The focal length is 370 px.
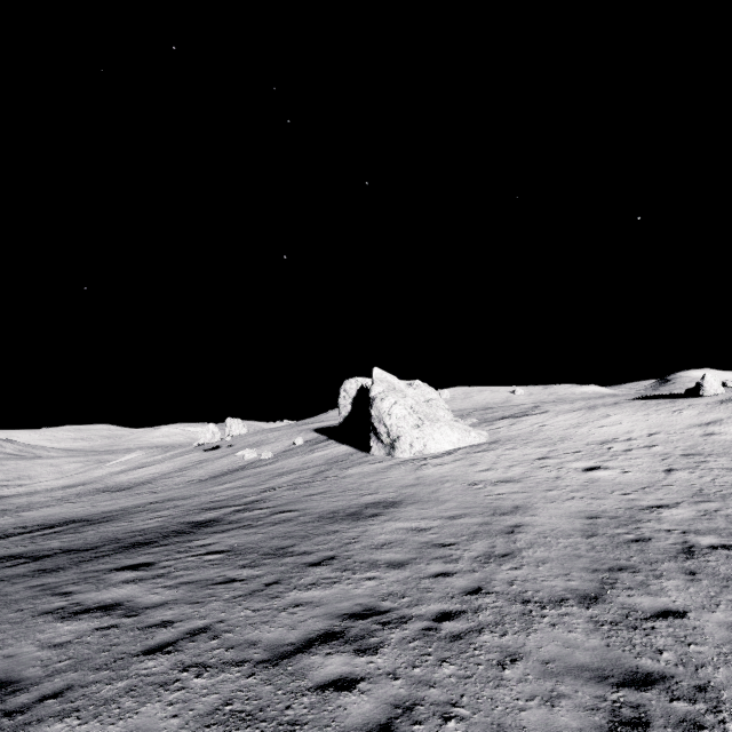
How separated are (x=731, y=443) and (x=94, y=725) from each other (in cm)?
2753

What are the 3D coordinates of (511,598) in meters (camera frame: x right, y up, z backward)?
(2.83, -4.52, -7.11)

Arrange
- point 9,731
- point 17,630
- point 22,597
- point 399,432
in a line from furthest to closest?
point 399,432
point 22,597
point 17,630
point 9,731

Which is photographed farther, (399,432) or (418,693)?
(399,432)

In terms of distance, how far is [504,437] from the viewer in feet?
90.0

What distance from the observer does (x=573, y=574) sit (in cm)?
811

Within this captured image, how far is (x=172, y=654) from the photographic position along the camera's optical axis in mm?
5852

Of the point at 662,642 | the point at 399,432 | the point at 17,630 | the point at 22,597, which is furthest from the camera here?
the point at 399,432

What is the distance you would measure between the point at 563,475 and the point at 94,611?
18.0 meters

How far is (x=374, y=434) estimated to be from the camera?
97.3 ft

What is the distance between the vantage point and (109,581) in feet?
32.0

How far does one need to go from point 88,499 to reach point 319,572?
143 feet

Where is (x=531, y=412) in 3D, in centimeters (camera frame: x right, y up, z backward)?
(1612, -452, -3569)

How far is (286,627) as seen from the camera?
6527 mm

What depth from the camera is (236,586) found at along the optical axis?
8.58 metres

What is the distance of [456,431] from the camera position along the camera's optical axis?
2736cm

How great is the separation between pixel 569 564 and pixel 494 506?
529 centimetres

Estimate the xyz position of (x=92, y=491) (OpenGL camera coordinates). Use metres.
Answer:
(-35.06, -16.03, -46.84)

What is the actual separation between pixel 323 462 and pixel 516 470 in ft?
56.0

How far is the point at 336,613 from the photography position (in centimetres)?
692

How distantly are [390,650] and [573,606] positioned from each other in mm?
3596

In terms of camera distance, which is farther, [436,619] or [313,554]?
[313,554]

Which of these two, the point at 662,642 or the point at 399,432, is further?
the point at 399,432
